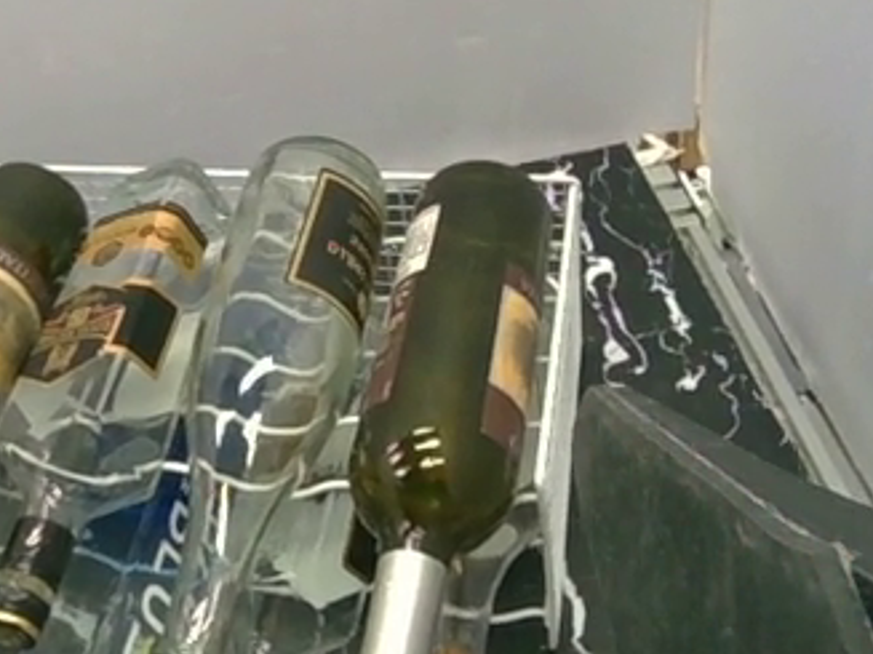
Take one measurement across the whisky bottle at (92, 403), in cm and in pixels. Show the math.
Physical size ≈ 8.0 cm
Endpoints: (21, 369), (168, 439)
Size in pixels = √((168 − 21)² + (439 − 369)²) = 163 px
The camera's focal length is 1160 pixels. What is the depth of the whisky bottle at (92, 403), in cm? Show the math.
Depth = focal length × physical size ÷ size in pixels = 1160 × 8.0 ÷ 163 = 56.9 cm
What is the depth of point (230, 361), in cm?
55.8
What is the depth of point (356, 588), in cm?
58.8
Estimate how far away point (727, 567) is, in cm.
9.9
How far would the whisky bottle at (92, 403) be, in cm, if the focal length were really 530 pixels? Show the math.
Depth = focal length × physical size ÷ size in pixels = 530 × 8.0 ÷ 163 = 26.0 cm
